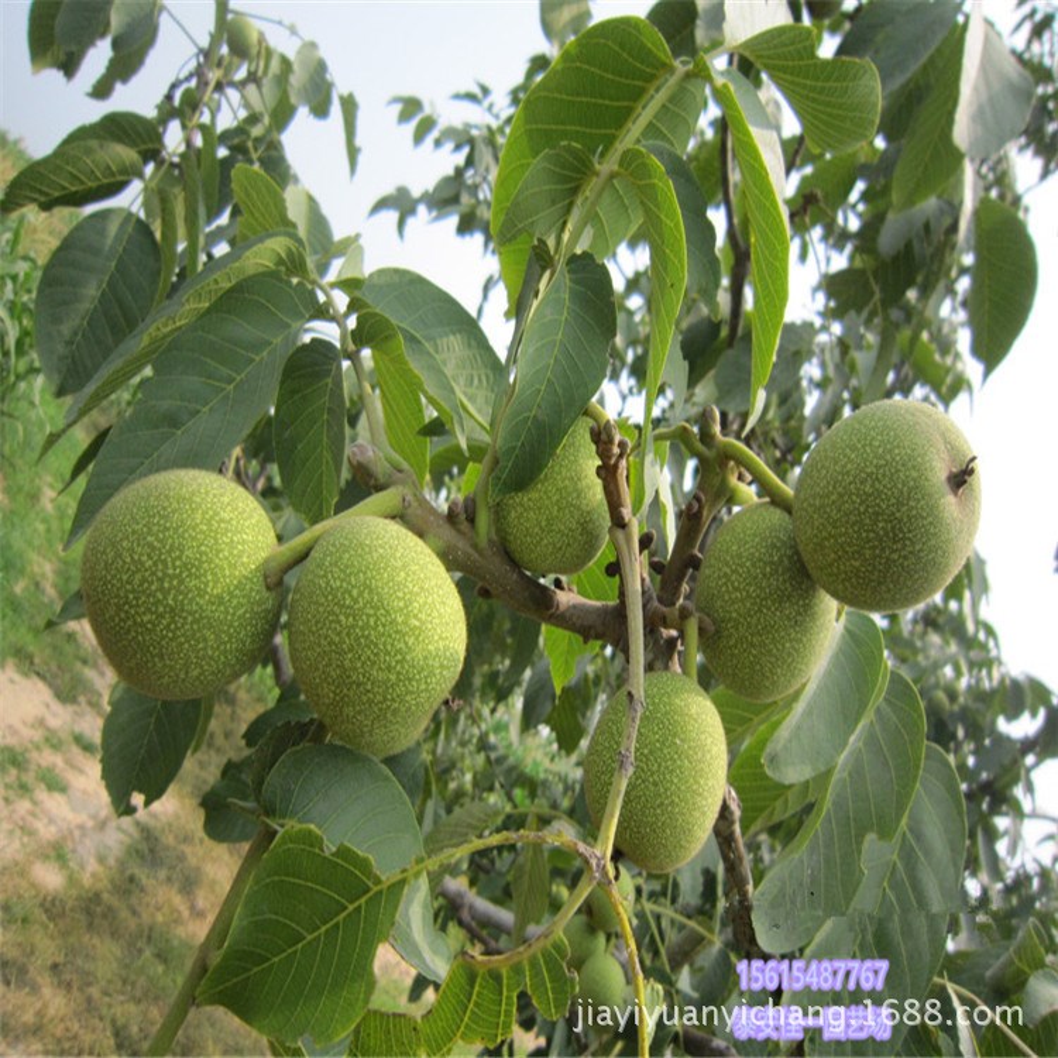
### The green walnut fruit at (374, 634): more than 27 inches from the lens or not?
no

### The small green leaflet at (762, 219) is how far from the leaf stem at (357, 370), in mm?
approx. 104 millimetres

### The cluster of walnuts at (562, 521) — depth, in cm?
approx. 36.8 centimetres

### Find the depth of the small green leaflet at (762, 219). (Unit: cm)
approx. 33.3 centimetres

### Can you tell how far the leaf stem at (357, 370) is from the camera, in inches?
approx. 14.6 inches

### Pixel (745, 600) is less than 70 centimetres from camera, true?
yes

